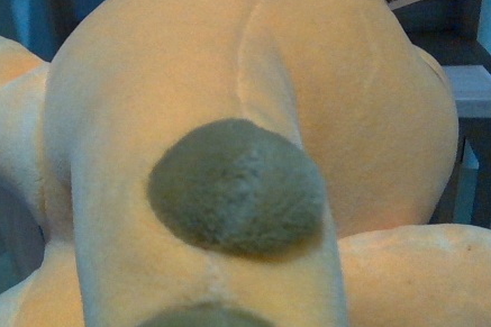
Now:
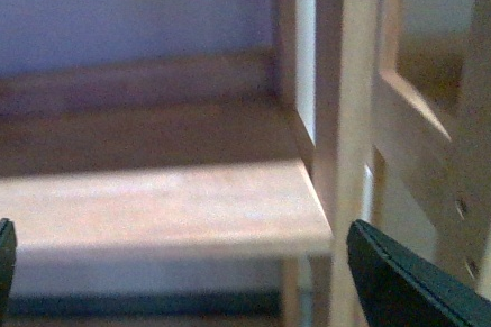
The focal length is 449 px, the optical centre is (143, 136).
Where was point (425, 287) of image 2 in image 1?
on the gripper
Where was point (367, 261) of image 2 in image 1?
on the gripper
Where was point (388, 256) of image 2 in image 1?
on the gripper
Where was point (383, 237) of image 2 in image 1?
on the gripper
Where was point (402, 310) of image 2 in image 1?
on the gripper
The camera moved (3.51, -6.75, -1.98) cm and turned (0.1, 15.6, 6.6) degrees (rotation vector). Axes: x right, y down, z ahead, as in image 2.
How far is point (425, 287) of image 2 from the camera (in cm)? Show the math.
Same point in image 1: it moves with the camera, so can't triangulate
Estimated depth ≈ 7.6 cm
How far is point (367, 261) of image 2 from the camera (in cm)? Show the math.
Same point in image 1: it moves with the camera, so can't triangulate
Estimated depth ≈ 9.2 cm
